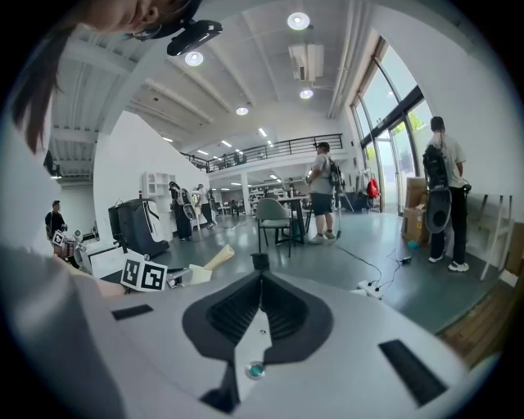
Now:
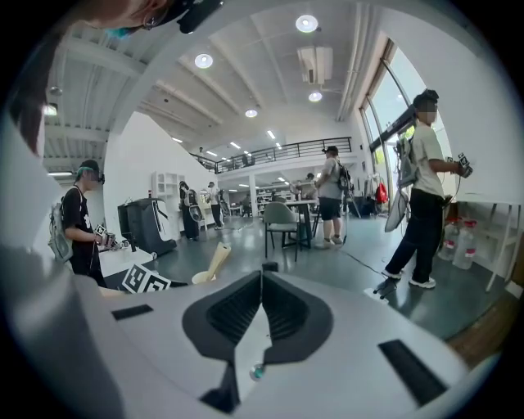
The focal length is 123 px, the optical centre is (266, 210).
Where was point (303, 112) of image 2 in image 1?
[294, 109]
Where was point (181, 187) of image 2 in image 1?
[172, 187]
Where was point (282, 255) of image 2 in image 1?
[276, 252]
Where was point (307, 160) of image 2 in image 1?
[299, 157]
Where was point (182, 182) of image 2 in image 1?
[172, 183]
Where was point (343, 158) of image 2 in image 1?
[334, 154]
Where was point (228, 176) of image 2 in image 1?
[220, 175]
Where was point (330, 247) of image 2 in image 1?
[323, 242]
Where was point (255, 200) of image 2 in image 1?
[247, 198]
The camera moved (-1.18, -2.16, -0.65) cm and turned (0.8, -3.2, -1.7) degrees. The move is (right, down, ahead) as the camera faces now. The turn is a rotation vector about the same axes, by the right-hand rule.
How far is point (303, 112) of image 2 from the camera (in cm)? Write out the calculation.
Same point in image 1: (294, 109)
Lens distortion: too large to triangulate
Depth by eye ~ 529.9 cm
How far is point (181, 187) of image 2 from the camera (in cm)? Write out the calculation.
Same point in image 1: (172, 187)
Lens distortion: too large to triangulate
Depth by eye ~ 285.5 cm
